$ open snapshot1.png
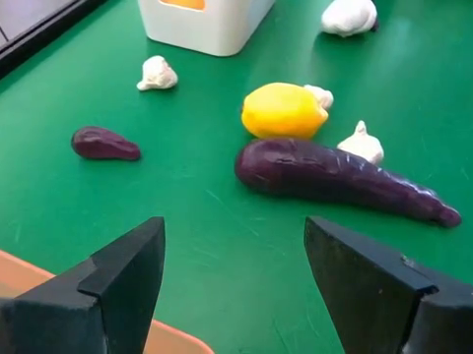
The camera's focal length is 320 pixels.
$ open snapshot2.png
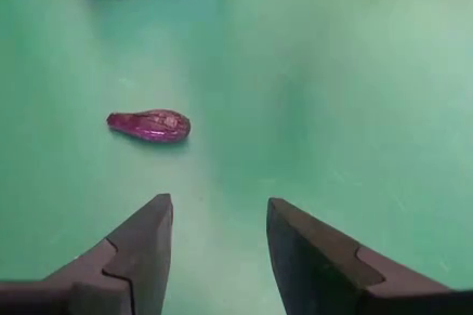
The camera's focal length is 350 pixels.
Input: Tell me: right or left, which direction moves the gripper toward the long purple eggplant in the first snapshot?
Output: right
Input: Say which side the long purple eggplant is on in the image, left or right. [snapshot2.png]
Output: left
